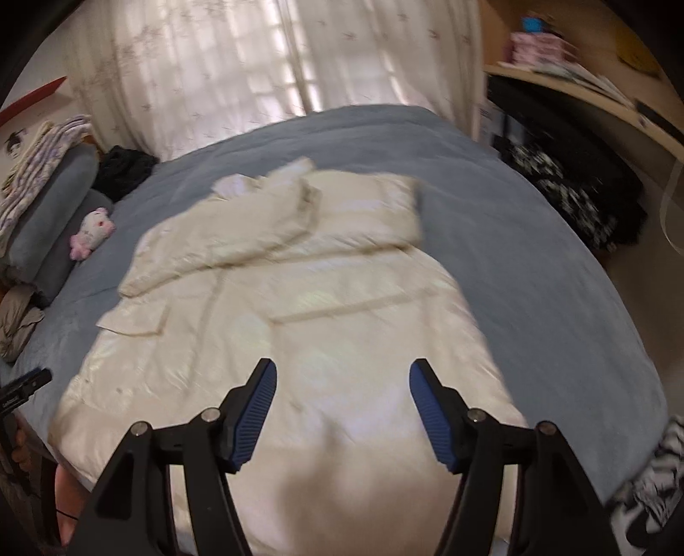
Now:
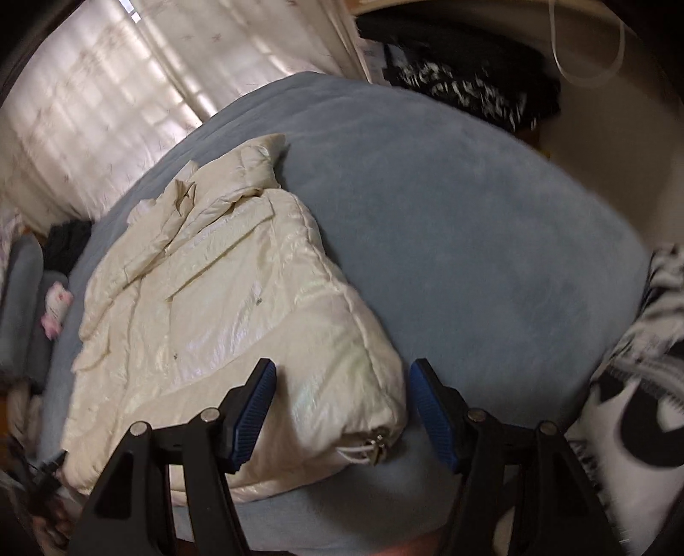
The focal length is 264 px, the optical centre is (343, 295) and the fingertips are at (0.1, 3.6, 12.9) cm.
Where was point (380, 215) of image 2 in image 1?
[519, 331]
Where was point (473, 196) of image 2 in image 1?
[584, 338]
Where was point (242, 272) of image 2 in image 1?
[396, 344]
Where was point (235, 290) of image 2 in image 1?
[385, 362]
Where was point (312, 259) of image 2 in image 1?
[495, 376]
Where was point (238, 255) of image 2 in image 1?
[389, 320]
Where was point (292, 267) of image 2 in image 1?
[467, 370]
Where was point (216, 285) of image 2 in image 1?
[355, 341]
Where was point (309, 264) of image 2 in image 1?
[490, 379]
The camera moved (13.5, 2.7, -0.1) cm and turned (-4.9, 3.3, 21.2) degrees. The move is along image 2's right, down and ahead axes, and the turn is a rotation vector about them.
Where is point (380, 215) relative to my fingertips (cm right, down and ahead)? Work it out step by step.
In image 1: (519, 331)
Lens distortion: too large to triangulate
Depth ≈ 24.1 cm
Right of the camera ≈ 3.5 cm
Down from the camera ≈ -7.6 cm
From the fingertips = (right, down, depth) − fingertips = (3.5, -7.6, 24.1) − (0.1, 3.6, 12.9) = (3.4, -11.2, 11.2) cm
Between the fingers? no
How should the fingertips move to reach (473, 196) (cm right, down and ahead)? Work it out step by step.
In image 1: (584, 338)
Lens distortion: too large to triangulate
Depth ≈ 21.8 cm
Right of the camera ≈ 12.5 cm
Down from the camera ≈ -9.6 cm
From the fingertips = (right, down, depth) − fingertips = (12.5, -9.6, 21.8) − (0.1, 3.6, 12.9) = (12.4, -13.2, 8.9) cm
Between the fingers? no
